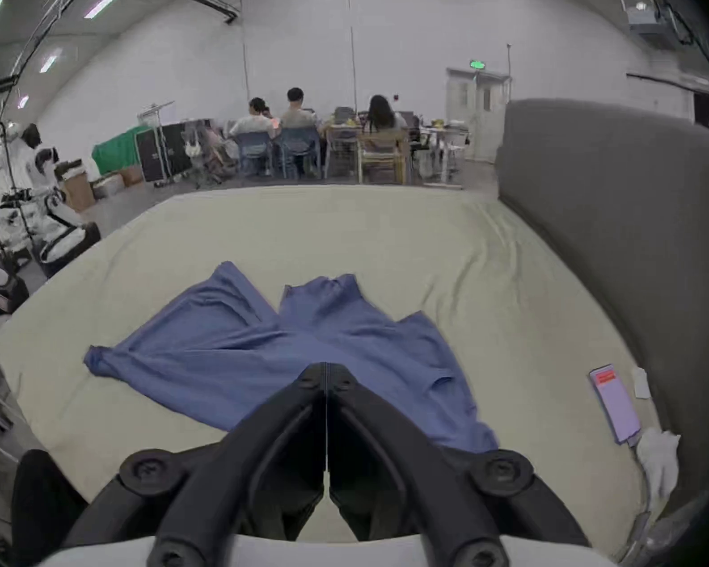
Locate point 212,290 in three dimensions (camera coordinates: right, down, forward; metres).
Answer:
(-0.332, 0.021, 0.537)

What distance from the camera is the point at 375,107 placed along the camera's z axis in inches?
88.82

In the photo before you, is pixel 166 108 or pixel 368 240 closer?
pixel 368 240

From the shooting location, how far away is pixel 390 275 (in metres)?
0.607

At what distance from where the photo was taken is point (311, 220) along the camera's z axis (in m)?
0.883

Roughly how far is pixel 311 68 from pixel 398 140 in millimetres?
3828

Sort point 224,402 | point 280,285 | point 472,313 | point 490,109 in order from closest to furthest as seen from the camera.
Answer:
point 224,402, point 472,313, point 280,285, point 490,109

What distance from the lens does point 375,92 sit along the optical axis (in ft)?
15.011

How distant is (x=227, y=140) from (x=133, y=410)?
4.604m

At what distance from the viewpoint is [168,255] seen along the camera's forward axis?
2.260ft

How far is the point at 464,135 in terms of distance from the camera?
2590 millimetres

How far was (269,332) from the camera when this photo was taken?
44.2 centimetres

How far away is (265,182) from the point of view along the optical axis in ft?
11.145

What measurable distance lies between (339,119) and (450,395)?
14.569 feet

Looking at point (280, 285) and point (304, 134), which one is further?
point (304, 134)

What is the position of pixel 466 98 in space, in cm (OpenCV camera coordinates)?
(272.7, -413.1, 445.8)

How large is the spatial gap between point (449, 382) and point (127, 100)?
10020mm

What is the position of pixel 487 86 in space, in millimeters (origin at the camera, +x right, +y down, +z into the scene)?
(3275, -4424, 4198)

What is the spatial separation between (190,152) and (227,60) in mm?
3579

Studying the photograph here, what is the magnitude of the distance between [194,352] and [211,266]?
1.049ft

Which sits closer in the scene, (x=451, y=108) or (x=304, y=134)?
(x=304, y=134)

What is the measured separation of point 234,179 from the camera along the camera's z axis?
3.775 metres

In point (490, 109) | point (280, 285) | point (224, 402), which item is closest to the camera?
point (224, 402)
